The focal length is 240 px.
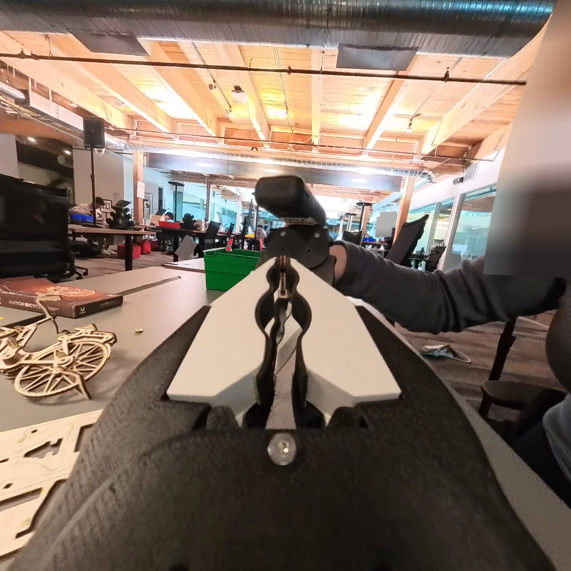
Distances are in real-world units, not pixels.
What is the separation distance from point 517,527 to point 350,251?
313 millimetres

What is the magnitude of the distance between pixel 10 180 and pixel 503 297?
7.630ft

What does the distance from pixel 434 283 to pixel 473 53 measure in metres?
2.988

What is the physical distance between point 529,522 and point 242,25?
313.1 centimetres

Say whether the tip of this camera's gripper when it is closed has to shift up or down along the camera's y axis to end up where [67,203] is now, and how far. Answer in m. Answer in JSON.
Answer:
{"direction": "up", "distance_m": 0.584}

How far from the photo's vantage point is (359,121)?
4.941m

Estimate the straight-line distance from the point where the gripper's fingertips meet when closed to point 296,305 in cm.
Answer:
5.0

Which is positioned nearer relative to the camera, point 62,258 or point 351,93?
point 62,258

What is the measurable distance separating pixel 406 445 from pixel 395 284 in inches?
14.13

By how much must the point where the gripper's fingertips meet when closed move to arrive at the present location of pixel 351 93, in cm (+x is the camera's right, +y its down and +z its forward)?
(114.8, -331.0, 400.4)

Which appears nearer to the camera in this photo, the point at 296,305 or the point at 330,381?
the point at 330,381

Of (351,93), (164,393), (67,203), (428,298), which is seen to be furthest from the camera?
(351,93)

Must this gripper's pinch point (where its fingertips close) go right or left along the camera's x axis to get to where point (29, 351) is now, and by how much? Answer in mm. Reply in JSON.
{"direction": "left", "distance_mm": 295}

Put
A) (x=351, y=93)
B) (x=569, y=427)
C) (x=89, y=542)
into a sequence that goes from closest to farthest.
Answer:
(x=89, y=542), (x=569, y=427), (x=351, y=93)

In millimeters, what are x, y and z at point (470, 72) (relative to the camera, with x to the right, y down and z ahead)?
(2540, -2937, 3297)

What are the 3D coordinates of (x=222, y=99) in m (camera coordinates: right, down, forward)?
(-1.247, -3.676, 4.726)

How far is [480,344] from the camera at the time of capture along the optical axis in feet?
8.170

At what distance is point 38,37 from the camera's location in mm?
3444

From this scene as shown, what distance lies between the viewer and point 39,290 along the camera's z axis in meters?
0.424

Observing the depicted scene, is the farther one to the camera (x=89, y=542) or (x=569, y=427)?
(x=569, y=427)

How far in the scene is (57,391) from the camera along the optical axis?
0.664ft

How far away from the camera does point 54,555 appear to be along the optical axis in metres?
0.039

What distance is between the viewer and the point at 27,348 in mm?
280

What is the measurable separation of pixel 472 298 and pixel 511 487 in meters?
0.273

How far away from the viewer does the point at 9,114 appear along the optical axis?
15.058ft

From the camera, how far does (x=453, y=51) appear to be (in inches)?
82.64

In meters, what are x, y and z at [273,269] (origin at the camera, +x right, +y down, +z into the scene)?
(-0.006, -0.008, 0.123)
